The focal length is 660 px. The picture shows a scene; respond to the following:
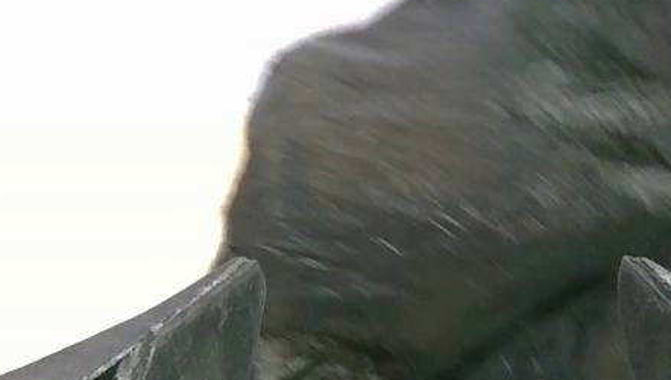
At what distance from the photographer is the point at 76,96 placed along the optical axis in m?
0.81

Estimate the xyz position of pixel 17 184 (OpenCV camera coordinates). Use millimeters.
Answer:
(-307, -5, 694)

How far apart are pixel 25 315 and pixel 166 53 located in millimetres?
354

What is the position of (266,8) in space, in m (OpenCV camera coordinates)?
(-0.082, -0.225, 0.832)

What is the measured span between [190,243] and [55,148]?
7.19 inches

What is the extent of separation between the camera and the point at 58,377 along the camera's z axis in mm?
87

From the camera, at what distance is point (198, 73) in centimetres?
86.4

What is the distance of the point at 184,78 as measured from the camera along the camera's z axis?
33.89 inches

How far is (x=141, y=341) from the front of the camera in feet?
0.32

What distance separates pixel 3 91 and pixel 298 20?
34.3 centimetres

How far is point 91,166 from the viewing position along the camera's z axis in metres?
0.74

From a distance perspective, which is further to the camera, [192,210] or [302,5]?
[302,5]

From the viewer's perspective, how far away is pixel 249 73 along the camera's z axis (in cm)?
89.8

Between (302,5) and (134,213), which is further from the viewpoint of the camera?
(302,5)

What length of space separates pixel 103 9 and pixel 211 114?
0.17 m

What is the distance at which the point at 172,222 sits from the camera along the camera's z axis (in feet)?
2.33

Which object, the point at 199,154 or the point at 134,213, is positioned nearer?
the point at 134,213

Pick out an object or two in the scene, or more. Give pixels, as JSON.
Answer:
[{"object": "bag", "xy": [515, 169]}]
